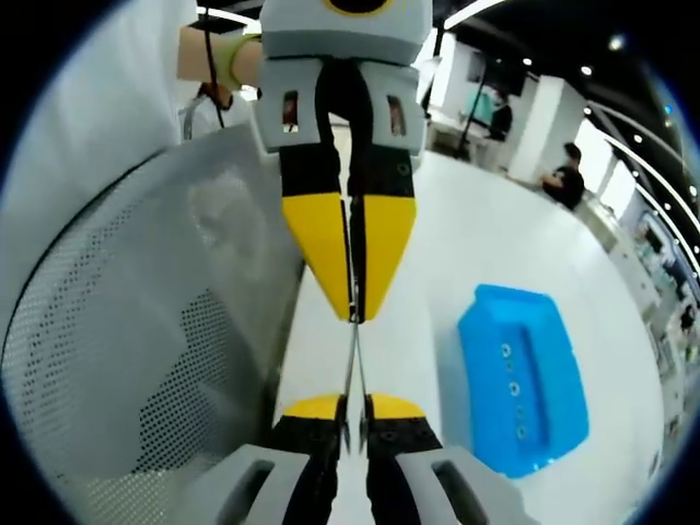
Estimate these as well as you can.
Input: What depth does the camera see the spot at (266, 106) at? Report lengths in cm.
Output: 7.3 centimeters.
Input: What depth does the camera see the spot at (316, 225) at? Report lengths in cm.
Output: 7.8 centimeters.
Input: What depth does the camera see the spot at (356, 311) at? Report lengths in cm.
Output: 8.9 centimeters.
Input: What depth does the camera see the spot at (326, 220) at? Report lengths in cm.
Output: 7.9 centimeters.
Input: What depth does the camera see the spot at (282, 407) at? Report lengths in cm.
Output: 15.0 centimeters.
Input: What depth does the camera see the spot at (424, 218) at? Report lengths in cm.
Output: 35.0 centimeters.
